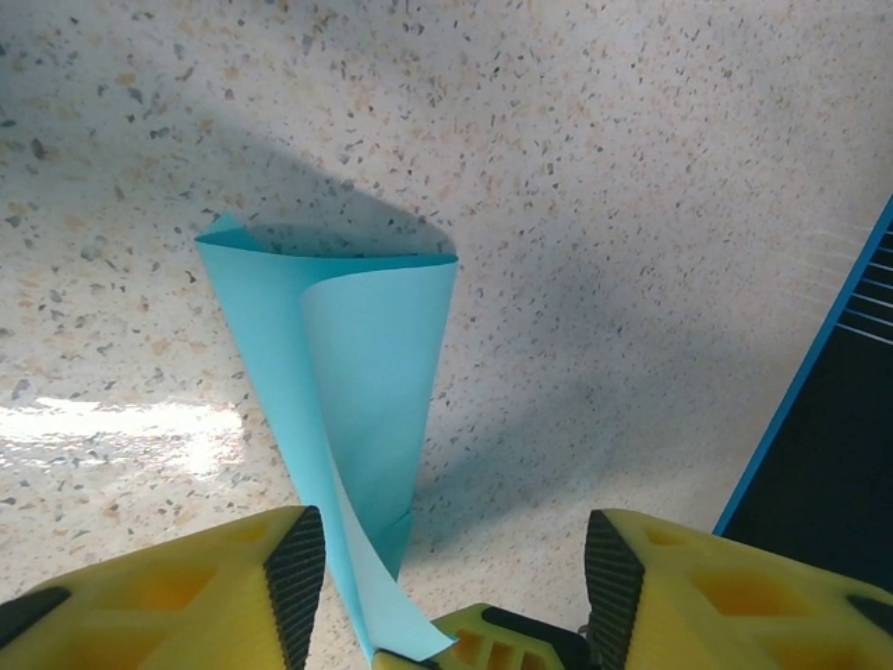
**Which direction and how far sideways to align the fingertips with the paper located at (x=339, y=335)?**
1.4 in left

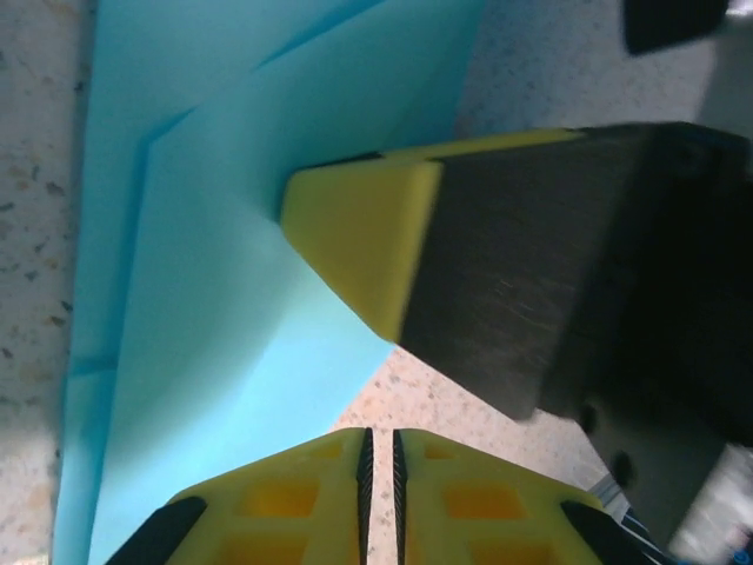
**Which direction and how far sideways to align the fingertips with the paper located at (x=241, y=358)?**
1.4 in left

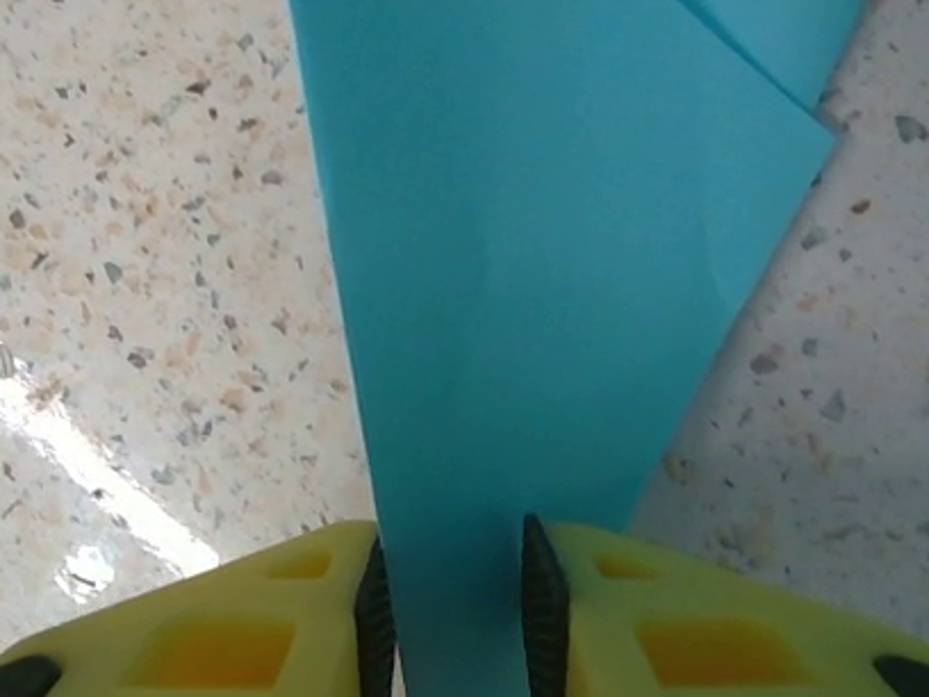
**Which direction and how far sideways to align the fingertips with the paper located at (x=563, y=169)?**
0.5 in right

